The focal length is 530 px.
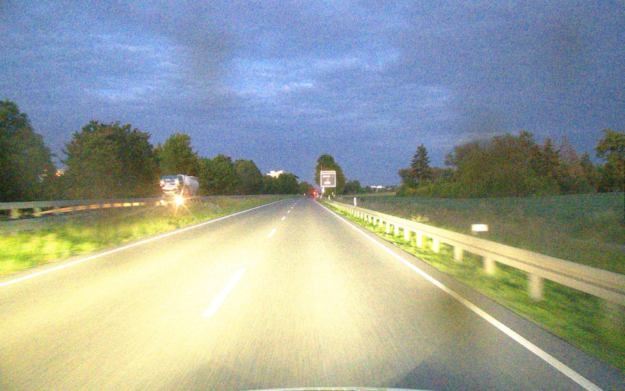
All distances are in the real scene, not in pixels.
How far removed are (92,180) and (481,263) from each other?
155 ft

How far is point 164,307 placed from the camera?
7.15 meters

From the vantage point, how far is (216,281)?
9.20 meters

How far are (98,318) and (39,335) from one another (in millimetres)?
877

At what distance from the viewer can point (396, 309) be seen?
280 inches

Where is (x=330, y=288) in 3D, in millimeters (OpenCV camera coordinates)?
(214, 1498, 8602)

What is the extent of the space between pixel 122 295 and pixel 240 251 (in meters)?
6.05

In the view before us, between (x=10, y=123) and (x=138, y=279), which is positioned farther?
(x=10, y=123)

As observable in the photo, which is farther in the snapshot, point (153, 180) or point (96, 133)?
point (153, 180)

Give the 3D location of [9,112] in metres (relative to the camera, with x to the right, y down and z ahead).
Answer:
(-28.03, -6.95, 47.90)

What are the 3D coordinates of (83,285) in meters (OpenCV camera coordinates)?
(-3.89, 1.47, 8.74)

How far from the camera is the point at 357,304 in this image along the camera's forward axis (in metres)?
7.37

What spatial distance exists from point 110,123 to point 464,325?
190 feet

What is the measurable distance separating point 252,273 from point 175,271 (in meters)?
1.49

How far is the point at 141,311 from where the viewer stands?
22.2ft

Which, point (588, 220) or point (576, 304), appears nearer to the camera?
point (576, 304)

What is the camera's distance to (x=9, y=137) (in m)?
47.5

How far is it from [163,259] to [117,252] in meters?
1.85

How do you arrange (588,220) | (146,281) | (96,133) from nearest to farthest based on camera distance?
(146,281)
(588,220)
(96,133)

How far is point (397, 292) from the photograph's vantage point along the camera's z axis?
833 cm

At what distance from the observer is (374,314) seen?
6.74m

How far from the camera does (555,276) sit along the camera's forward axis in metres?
7.10

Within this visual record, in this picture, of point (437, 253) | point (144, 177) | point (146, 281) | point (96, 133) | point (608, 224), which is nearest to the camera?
point (146, 281)
